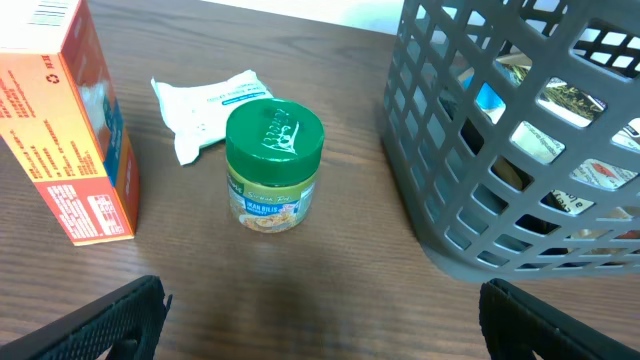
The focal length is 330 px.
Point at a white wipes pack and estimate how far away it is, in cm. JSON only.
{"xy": [196, 108], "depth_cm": 28.8}
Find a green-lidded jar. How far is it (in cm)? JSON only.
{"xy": [274, 128], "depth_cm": 21.5}
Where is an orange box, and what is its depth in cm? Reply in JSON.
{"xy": [63, 131], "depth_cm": 16.0}
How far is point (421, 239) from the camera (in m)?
0.272
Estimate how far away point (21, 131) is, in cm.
15.4
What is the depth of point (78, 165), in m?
0.177
